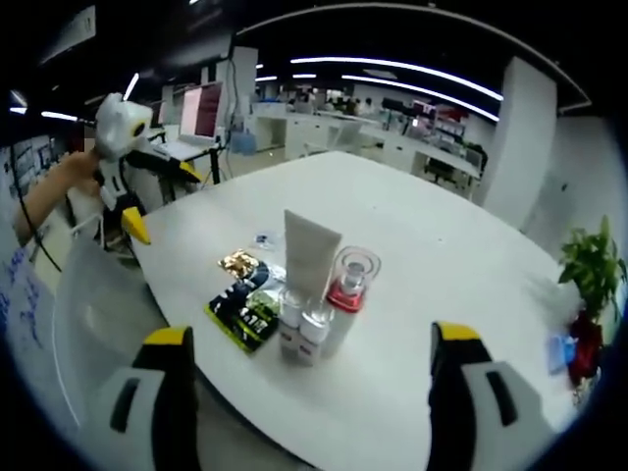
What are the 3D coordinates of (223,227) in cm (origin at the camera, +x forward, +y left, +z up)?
(47.0, 21.6, 1.8)

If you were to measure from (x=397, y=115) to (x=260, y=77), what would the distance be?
12.395 feet

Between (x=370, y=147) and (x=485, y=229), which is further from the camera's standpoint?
(x=370, y=147)

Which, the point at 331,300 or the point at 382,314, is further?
the point at 382,314

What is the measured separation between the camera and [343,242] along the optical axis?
18.18 inches

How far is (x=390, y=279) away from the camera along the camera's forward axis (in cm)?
37.9

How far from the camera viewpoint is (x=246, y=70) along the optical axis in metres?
3.371

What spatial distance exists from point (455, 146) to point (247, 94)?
4.006 meters

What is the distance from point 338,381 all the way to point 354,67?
5886 mm

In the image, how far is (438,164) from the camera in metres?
2.729

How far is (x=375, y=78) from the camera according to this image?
3.879 meters

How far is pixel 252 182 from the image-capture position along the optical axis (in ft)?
2.300

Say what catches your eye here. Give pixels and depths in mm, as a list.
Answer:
- tube (311,253): 188 mm

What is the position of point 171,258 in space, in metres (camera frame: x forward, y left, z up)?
(0.363, 0.299, -0.051)

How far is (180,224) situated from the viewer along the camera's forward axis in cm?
46.0

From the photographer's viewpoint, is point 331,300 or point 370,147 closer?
point 331,300

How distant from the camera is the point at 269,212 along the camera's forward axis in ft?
1.767

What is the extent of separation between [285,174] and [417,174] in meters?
2.506
